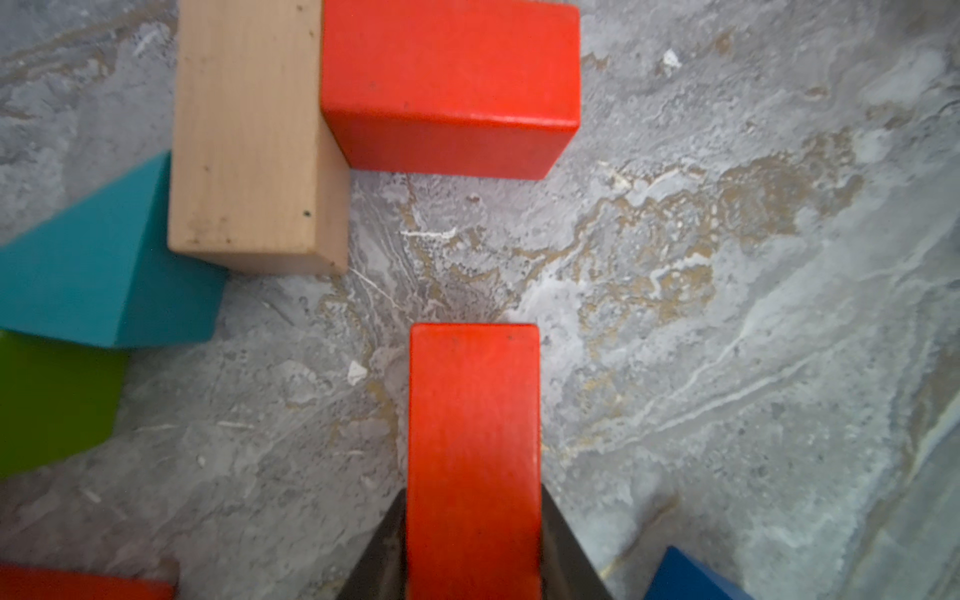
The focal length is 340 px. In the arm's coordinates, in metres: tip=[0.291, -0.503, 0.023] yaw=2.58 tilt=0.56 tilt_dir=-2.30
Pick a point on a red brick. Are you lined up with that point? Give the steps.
Red brick: at (473, 410)
Where the gripper would land: (471, 496)
Error right in the image ≈ -0.001 m
Error up in the image ≈ 0.026 m
Image right, in the arm's axes = (cos(yaw), sin(yaw)) = (cos(2.58), sin(2.58)) = (-0.846, 0.533)
Image up, in the arm's axes = (-sin(yaw), cos(yaw)) = (-0.533, -0.846)
Move = error right × image right + error up × image up = -0.001 × (-0.846, 0.533) + 0.026 × (-0.533, -0.846) = (-0.013, -0.023) m
New position = tip + move = (0.291, -0.503) + (-0.013, -0.023) = (0.278, -0.526) m
Length of the move = √((-0.013)² + (-0.023)²) = 0.026 m
Lined up (within 0.02 m)? 0.026 ≥ 0.02, so no
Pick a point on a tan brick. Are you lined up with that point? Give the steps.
Tan brick: at (248, 135)
Where the gripper would land: (471, 496)
Error right in the image ≈ -0.049 m
Error up in the image ≈ 0.082 m
Image right, in the arm's axes = (cos(yaw), sin(yaw)) = (cos(2.58), sin(2.58)) = (-0.846, 0.533)
Image up, in the arm's axes = (-sin(yaw), cos(yaw)) = (-0.533, -0.846)
Move = error right × image right + error up × image up = -0.049 × (-0.846, 0.533) + 0.082 × (-0.533, -0.846) = (-0.002, -0.095) m
New position = tip + move = (0.291, -0.503) + (-0.002, -0.095) = (0.289, -0.598) m
Length of the move = √((-0.002)² + (-0.095)²) = 0.095 m
Lined up (within 0.02 m)? 0.095 ≥ 0.02, so no
